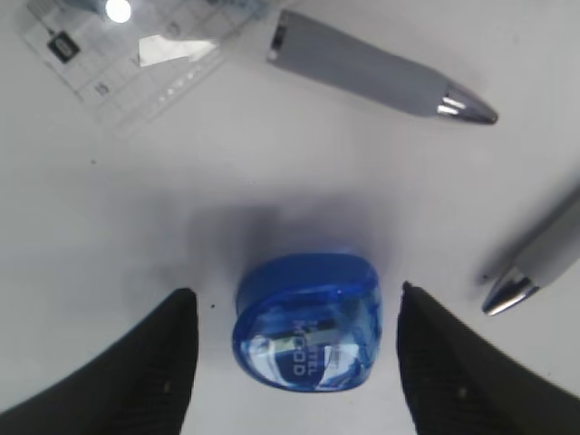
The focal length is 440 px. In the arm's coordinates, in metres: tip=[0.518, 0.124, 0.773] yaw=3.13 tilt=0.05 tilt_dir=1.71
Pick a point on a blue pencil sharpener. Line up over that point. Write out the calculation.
Blue pencil sharpener: at (306, 331)
Going straight down, the gripper lands at: (299, 319)
Offset right in the picture ≈ 0.002 m
Offset up in the picture ≈ 0.002 m
Picture right, in the arm's axes = (cos(yaw), sin(yaw)) = (cos(3.13), sin(3.13)) = (-1.000, 0.012)
Picture up, in the arm's axes = (-sin(yaw), cos(yaw)) = (-0.012, -1.000)
Move = offset right × picture right + offset up × picture up = 0.002 × (-1.000, 0.012) + 0.002 × (-0.012, -1.000) = (-0.002, -0.002) m
Target = tip + move = (0.518, 0.124) + (-0.002, -0.002) = (0.516, 0.122) m
Distance to move = √((-0.002)² + (-0.002)²) = 0.003 m
Already lined up (within 0.02 m)? 0.003 < 0.02, so yes
